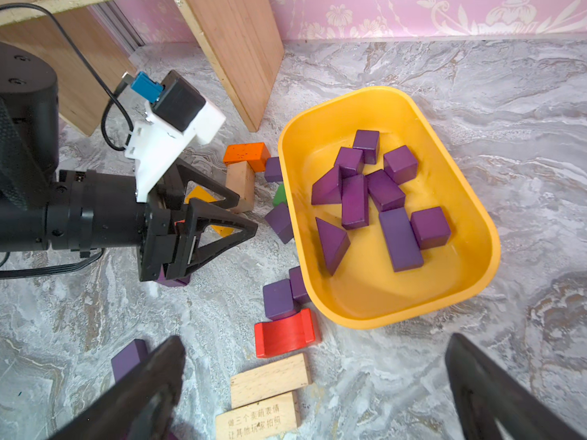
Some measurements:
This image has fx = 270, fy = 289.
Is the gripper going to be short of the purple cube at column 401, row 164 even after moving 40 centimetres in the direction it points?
no
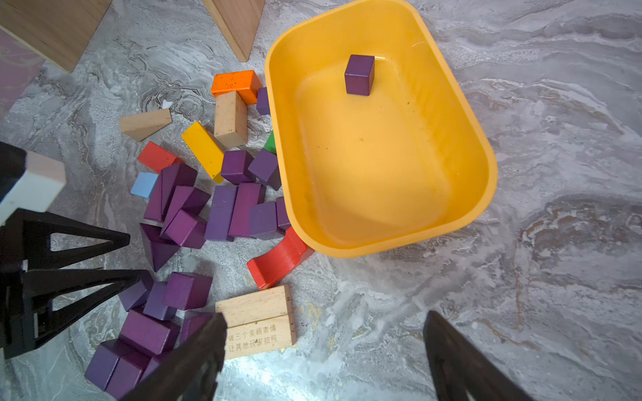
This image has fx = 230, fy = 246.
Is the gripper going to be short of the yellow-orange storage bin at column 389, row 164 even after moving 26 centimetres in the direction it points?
no
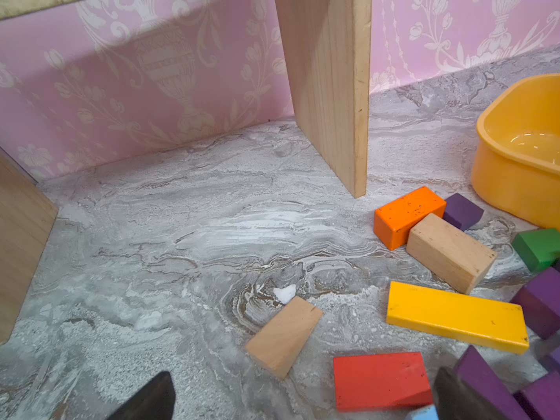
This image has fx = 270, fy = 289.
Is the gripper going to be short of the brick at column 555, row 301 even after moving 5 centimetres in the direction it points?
yes
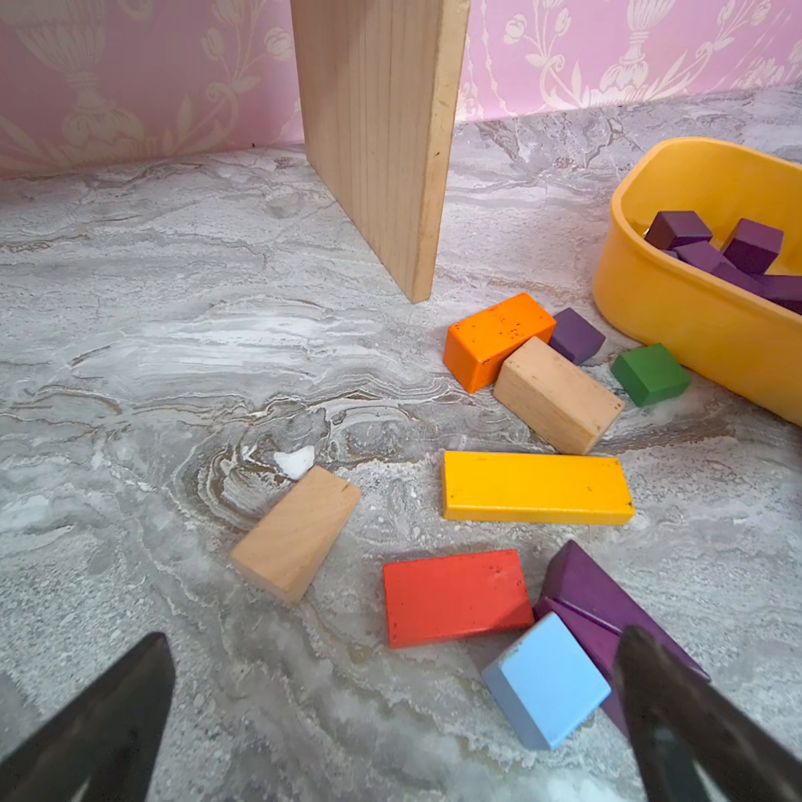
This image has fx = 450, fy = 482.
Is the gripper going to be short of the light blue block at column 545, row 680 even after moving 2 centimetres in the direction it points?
yes
